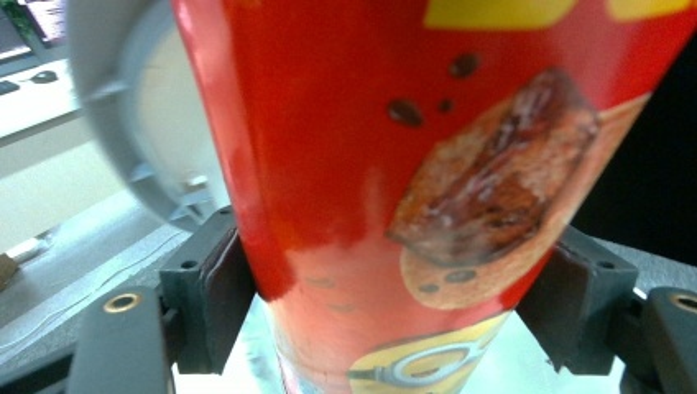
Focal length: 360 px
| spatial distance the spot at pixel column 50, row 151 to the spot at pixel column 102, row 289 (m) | 0.59 |
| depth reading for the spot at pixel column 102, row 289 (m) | 1.46 |
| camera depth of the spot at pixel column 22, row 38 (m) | 1.42 |
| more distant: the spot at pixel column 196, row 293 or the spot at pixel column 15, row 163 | spot at pixel column 15, row 163 |
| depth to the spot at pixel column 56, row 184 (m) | 1.27 |
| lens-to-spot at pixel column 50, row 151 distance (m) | 1.22 |
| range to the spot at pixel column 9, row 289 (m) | 1.53 |
